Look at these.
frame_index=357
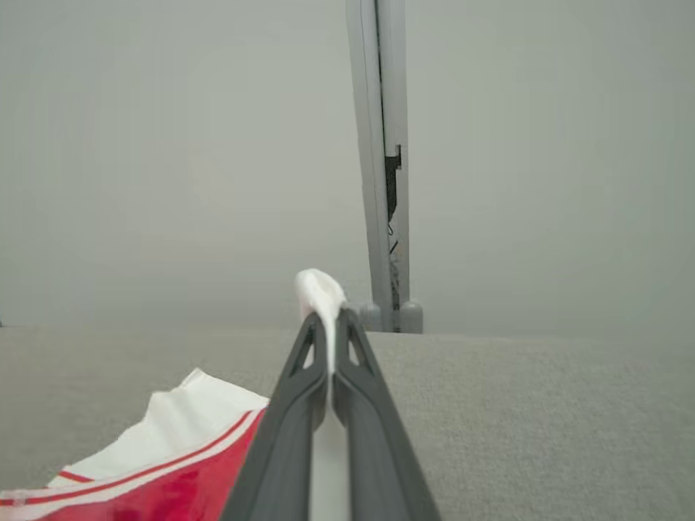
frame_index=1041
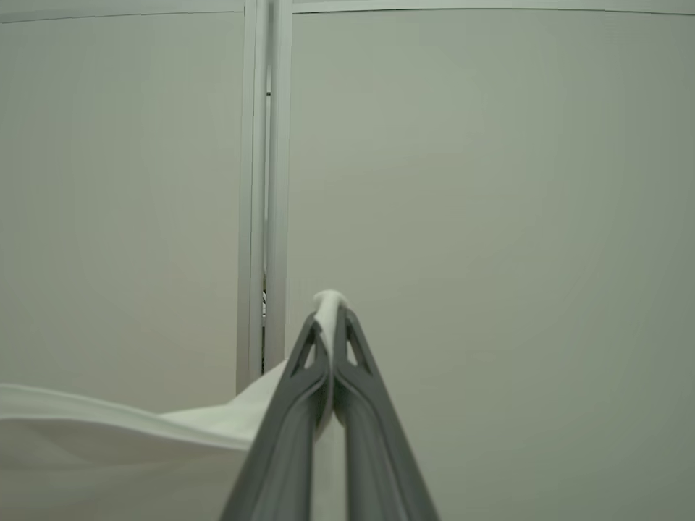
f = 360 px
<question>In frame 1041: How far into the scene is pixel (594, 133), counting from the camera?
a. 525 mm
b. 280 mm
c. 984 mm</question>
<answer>a. 525 mm</answer>
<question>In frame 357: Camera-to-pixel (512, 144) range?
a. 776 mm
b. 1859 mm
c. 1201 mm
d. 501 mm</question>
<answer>d. 501 mm</answer>
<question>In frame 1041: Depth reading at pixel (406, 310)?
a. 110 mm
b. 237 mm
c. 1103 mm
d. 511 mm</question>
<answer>d. 511 mm</answer>
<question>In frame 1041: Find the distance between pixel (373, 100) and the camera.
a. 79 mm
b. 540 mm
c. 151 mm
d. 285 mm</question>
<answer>b. 540 mm</answer>
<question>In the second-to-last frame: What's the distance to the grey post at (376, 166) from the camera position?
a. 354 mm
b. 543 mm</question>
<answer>b. 543 mm</answer>
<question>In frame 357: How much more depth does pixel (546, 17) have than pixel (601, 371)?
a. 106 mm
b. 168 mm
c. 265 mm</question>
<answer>b. 168 mm</answer>
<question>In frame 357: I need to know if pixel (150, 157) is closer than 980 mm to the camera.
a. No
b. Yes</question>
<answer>b. Yes</answer>
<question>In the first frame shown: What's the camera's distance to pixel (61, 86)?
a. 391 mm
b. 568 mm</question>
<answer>b. 568 mm</answer>
